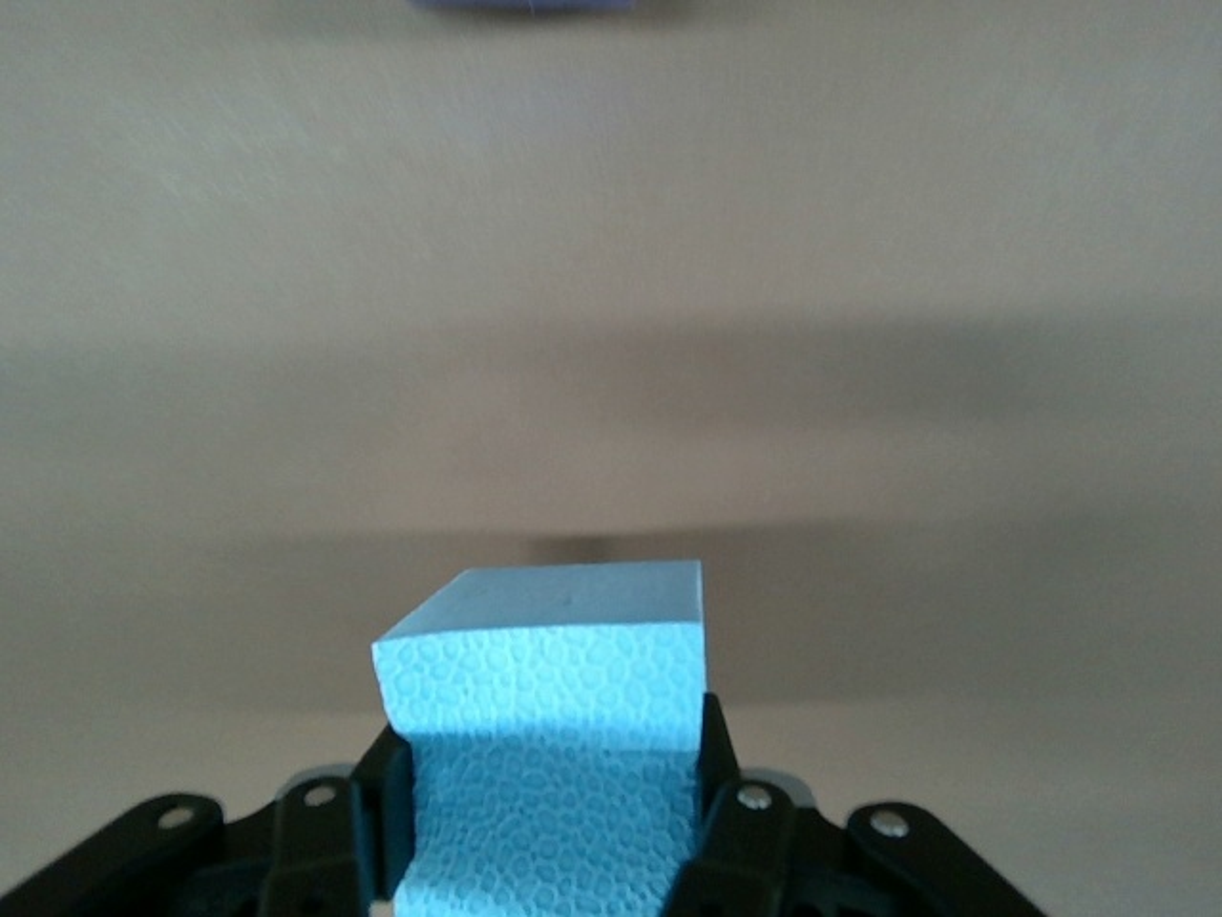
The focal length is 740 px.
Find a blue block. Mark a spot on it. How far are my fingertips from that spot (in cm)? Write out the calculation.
Where the fingertips would meet: pixel (567, 730), depth ≈ 16.4 cm
Blue block: pixel (545, 686), depth ≈ 12.1 cm
Ahead = object depth − fingertip depth = 12.1 − 16.4 = -4.3 cm
Right of the fingertips ≈ -0.1 cm
Down from the fingertips ≈ -2.3 cm
Straight-line distance = √(ahead² + right² + down²) = √((-4.3)² + (-0.1)² + (-2.3)²) = 4.9 cm
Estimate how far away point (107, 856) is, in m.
0.100
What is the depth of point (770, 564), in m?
0.229
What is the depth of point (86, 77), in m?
0.196
